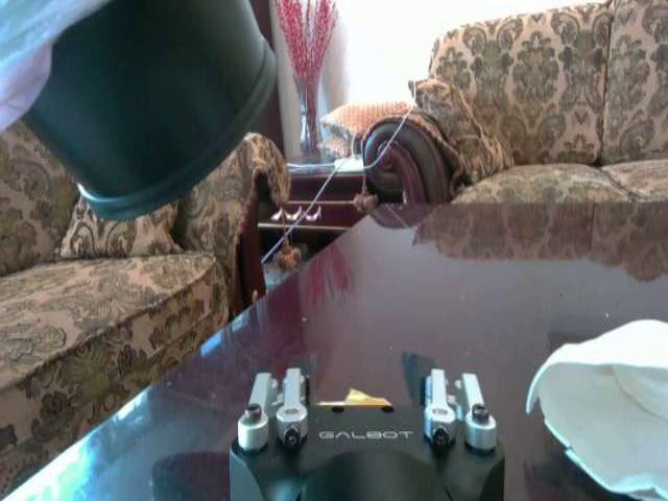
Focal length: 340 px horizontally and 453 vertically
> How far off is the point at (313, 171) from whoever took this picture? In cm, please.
158.6 cm
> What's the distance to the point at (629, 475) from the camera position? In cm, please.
16.7 cm
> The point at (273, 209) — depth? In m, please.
1.089 m
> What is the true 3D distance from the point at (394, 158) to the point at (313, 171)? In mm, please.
472 mm
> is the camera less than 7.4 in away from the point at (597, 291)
no
